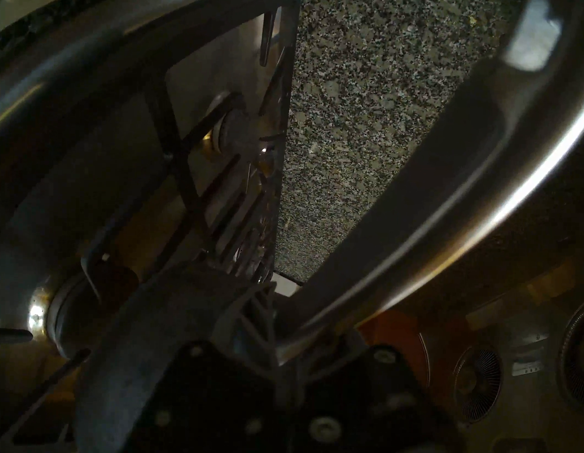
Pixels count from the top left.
Point x=175, y=17 — depth (metres)? Leave out the unit.
0.155
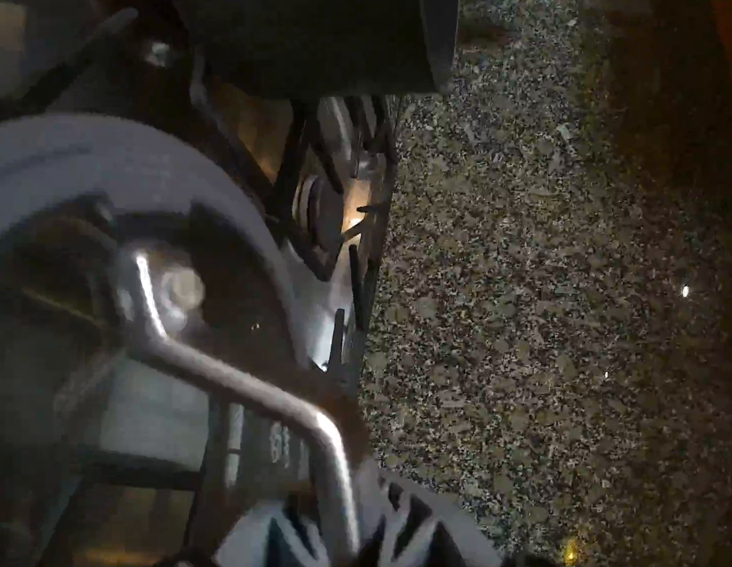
Point x=549, y=242 — depth (metres)? Leave out the unit.
0.574
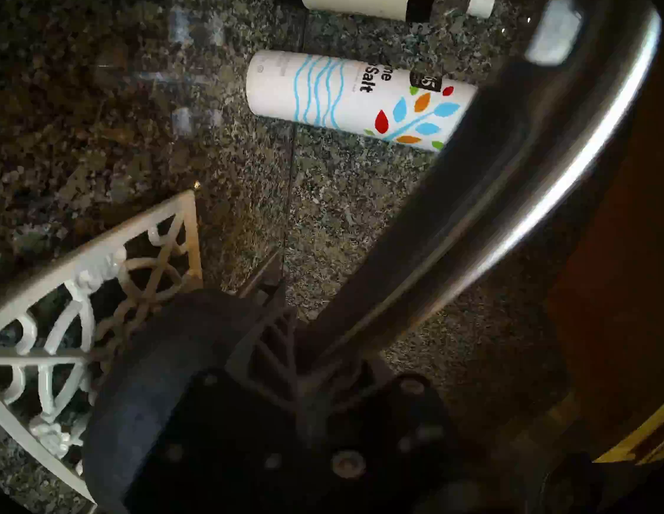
Point x=167, y=287 — depth (metres)? Leave out the unit.
0.194
